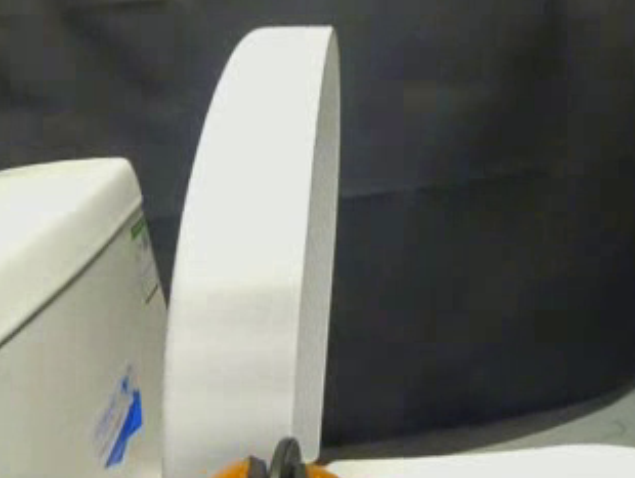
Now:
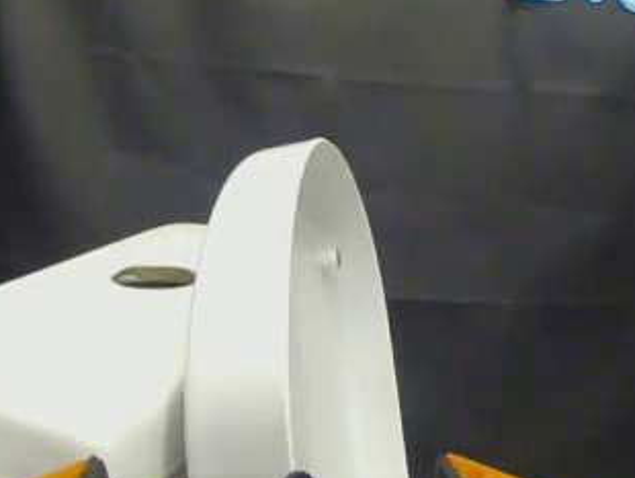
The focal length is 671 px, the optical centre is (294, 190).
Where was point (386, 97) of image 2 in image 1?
[242, 5]
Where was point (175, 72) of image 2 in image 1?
[27, 23]
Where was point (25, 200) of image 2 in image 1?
out of view
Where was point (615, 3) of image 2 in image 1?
out of view
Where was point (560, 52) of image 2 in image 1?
out of view
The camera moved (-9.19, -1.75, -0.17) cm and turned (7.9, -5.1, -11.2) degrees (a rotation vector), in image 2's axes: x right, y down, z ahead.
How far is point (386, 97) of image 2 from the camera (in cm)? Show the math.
Match in image 1: (242, 5)
Lens distortion: too large to triangulate
Depth by eye ≈ 108.4 cm
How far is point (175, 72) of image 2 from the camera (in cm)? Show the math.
Match in image 1: (27, 23)
Lens distortion: too large to triangulate
Depth by eye ≈ 106.5 cm
